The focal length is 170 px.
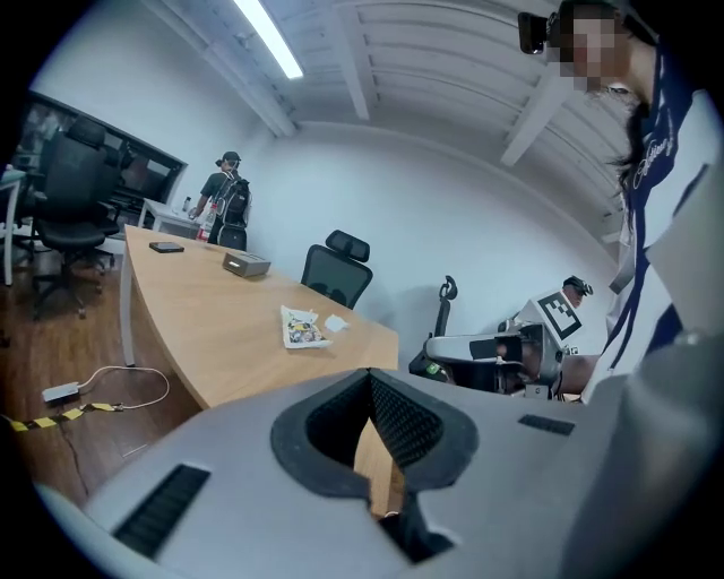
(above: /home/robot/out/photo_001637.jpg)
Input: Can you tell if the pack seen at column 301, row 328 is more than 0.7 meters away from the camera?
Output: No
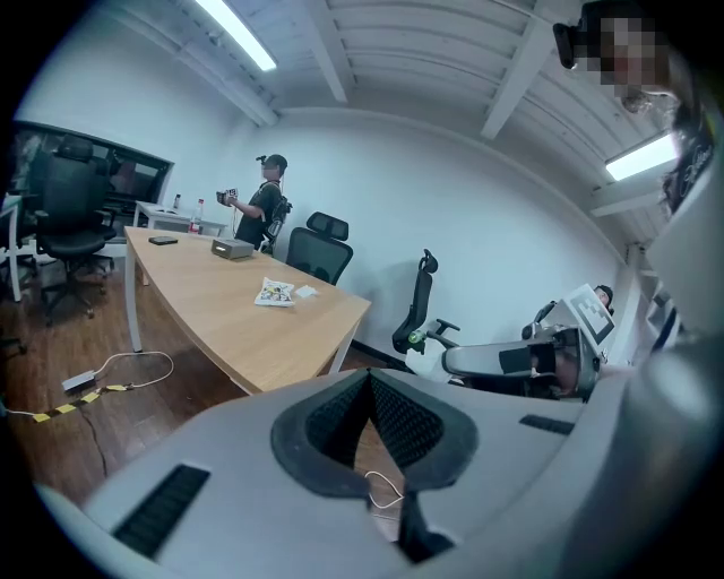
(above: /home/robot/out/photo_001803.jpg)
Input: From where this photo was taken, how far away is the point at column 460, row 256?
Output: Approx. 1.60 meters
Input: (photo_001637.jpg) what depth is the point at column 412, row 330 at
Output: Approx. 1.64 meters
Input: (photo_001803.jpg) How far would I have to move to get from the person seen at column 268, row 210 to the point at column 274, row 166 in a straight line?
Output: Approx. 0.43 meters
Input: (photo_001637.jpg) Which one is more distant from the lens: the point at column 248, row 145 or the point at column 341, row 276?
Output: The point at column 248, row 145
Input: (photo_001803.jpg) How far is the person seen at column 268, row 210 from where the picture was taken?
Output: Approx. 1.36 meters
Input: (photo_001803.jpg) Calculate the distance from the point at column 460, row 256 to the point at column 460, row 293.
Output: Approx. 0.38 meters
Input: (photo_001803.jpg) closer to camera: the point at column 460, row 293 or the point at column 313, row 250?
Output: The point at column 313, row 250
